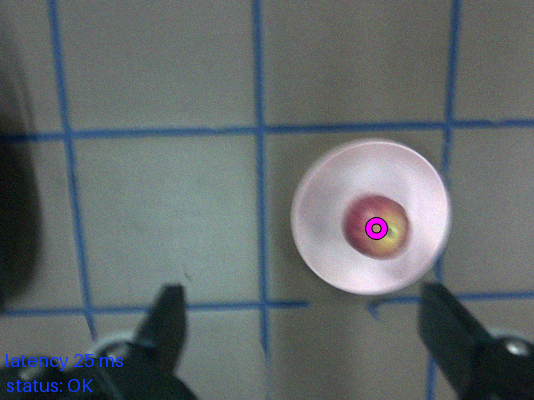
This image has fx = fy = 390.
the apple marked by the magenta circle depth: 0.437m
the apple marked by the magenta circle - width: 0.076m
